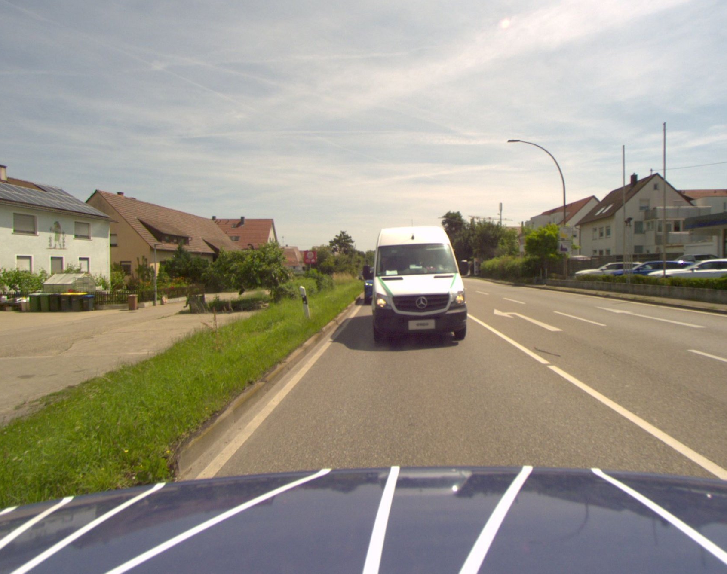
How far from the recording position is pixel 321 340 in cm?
881

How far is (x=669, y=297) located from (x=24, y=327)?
27.7 m

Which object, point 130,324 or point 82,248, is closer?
point 130,324

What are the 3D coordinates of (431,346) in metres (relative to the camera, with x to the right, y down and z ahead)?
(1.46, 1.24, 8.12)

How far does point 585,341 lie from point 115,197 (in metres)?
47.5

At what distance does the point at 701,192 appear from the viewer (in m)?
63.3

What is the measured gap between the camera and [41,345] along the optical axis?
45.4 feet

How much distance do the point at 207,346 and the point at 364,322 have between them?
442 centimetres

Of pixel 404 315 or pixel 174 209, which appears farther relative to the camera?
pixel 174 209

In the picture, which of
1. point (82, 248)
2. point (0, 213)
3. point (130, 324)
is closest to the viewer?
point (130, 324)

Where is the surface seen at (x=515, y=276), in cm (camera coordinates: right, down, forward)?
(1391, -91, 3430)

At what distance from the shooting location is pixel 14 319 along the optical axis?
72.8 ft

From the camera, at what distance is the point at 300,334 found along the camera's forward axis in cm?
889

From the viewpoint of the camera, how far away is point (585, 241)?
51.5 metres

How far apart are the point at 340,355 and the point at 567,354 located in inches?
167

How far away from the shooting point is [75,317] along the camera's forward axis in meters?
22.6

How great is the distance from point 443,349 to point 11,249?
102 feet

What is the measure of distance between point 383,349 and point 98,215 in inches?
1371

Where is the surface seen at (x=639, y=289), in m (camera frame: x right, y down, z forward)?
(12.05, 0.13, 16.05)

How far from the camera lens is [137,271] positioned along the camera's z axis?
4162 centimetres

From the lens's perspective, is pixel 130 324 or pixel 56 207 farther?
pixel 56 207

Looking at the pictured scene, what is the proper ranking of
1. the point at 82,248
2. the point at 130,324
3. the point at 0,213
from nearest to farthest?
the point at 130,324, the point at 0,213, the point at 82,248

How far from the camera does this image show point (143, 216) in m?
45.0
